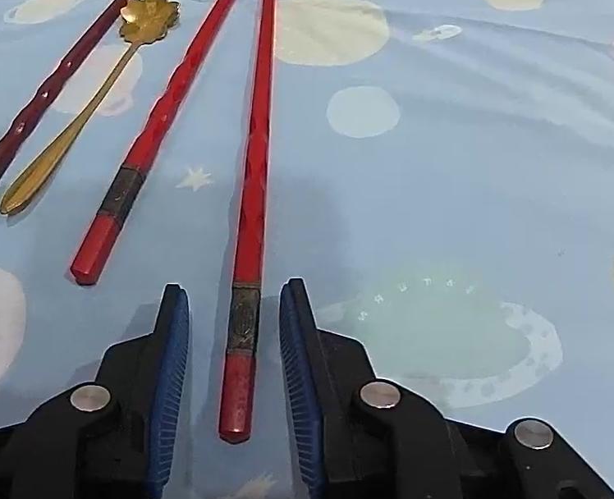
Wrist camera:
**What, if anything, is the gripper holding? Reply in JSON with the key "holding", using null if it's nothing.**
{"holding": null}

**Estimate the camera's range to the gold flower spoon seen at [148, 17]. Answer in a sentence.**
Its depth is about 7.5 in.

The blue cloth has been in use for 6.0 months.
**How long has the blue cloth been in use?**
6.0 months

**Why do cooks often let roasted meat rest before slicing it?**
Resting helps the meat keep more of its juices when it is cut.

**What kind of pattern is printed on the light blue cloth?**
It has pale rounded blobs and small star shapes printed on it.

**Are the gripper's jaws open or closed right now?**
They are open.

